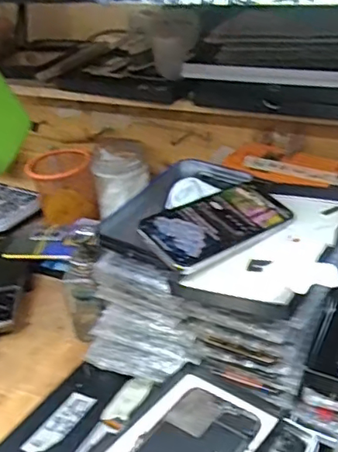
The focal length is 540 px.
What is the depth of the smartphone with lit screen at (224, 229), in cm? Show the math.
Endpoints: (154, 252), (276, 199)
Actual span ≈ 12.4 cm
Apparent span = sqrt((276 - 154)^2 + (252 - 199)^2) = 133 px
Distance from the camera = focal length * actual span / apparent span = 540 * 12.4 / 133 = 50.3 cm
